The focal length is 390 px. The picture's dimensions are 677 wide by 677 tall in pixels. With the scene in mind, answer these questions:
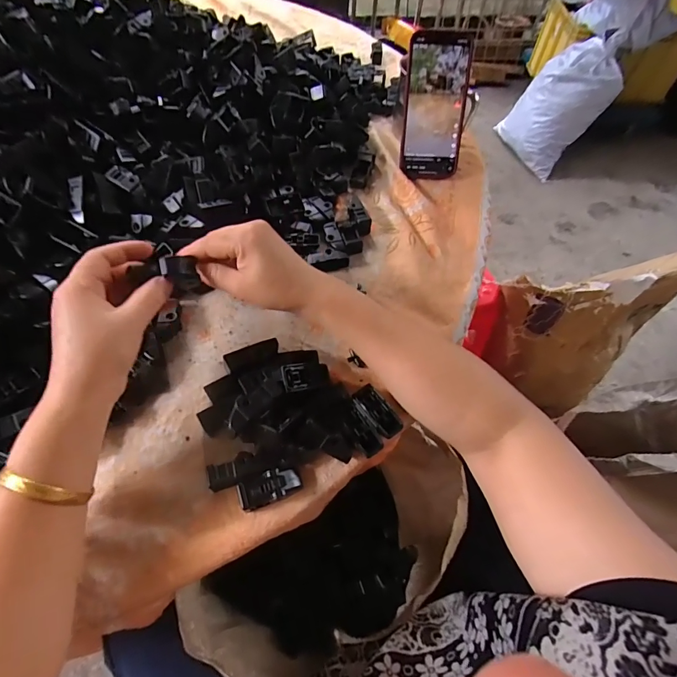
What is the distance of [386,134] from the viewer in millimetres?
550

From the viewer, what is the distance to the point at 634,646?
19.1 centimetres

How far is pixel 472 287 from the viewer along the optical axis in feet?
1.383

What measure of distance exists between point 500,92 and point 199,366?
1.751 metres

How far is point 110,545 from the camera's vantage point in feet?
0.938

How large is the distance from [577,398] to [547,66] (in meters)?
1.065

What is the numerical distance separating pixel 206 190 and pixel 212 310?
13.5cm

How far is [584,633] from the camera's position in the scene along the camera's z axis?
0.211 m

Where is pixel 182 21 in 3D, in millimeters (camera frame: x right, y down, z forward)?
(-195, -397, 488)

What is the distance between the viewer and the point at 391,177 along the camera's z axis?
1.656ft

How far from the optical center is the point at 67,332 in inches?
10.17

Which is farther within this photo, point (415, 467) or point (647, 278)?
point (647, 278)

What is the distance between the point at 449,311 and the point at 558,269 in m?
1.031

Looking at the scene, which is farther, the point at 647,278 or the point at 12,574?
the point at 647,278

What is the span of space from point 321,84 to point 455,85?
0.179 m

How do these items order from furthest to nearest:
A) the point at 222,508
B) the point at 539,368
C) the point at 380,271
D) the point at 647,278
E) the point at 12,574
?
1. the point at 539,368
2. the point at 647,278
3. the point at 380,271
4. the point at 222,508
5. the point at 12,574

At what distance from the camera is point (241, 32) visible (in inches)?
19.86

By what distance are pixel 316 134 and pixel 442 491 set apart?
48.1cm

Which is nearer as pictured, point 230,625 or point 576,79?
point 230,625

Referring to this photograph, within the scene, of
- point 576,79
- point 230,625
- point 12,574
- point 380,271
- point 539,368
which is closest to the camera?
point 12,574

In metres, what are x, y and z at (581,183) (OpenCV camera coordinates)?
(0.809, -0.514, 1.298)

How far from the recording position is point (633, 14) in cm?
105.0

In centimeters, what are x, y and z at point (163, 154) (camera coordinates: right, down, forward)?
(-19.5, -20.5, 43.4)
